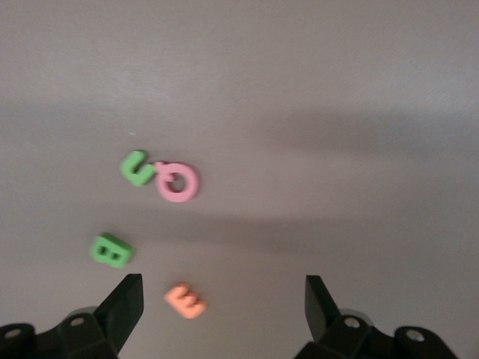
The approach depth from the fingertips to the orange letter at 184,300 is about 9.4 cm.
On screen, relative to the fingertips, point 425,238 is higher.
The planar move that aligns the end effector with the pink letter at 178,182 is 4.3 cm left and 5.6 cm up.
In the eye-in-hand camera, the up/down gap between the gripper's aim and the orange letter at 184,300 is 5.3 cm down.
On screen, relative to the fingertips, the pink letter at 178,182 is higher.
